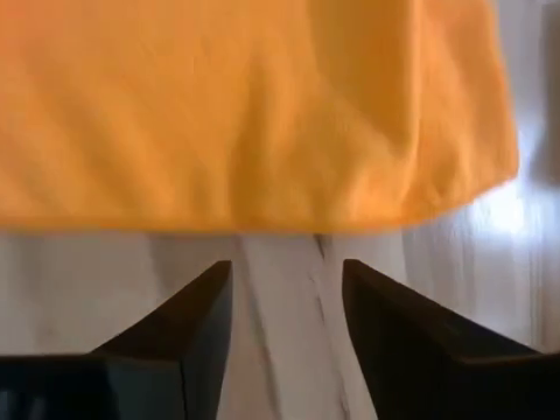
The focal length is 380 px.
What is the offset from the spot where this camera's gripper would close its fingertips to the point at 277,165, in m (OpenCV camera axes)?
(-0.006, -0.040, 0.066)

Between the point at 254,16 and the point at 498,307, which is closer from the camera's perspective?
the point at 254,16

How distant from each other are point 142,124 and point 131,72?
0.021 m

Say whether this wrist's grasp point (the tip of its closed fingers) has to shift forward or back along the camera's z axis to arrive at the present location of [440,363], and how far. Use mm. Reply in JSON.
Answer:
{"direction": "back", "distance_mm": 48}

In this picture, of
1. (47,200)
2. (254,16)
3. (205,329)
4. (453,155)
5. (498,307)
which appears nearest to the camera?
(205,329)

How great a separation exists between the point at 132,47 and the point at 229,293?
112 mm

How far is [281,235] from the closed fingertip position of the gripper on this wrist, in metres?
0.072

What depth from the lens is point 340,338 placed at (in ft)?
0.655

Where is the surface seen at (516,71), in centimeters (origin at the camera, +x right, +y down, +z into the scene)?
(14.5, -8.5, 24.0)

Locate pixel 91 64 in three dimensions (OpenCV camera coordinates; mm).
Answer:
(-73, -56, 142)

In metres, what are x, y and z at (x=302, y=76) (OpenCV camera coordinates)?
(0.010, -0.063, 0.179)

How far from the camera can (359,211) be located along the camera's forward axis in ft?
0.631

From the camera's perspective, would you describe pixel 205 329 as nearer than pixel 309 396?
Yes

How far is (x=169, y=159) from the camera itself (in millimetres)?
156

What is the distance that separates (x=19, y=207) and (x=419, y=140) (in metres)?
0.190

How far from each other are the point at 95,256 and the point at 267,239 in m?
0.075

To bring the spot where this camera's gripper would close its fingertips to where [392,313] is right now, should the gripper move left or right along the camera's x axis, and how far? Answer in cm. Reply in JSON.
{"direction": "right", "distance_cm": 1.8}

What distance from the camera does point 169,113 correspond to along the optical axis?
155 millimetres

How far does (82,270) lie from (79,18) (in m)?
0.097

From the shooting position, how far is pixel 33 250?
138 mm

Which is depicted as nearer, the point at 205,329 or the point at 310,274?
the point at 205,329

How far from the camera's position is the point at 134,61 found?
0.486 feet

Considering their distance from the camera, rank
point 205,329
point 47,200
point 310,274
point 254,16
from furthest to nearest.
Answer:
point 310,274
point 254,16
point 47,200
point 205,329

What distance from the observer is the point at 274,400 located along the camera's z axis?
186mm

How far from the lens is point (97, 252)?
0.147 m

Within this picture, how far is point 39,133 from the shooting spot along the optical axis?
0.445ft

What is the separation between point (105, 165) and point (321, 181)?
0.316 ft
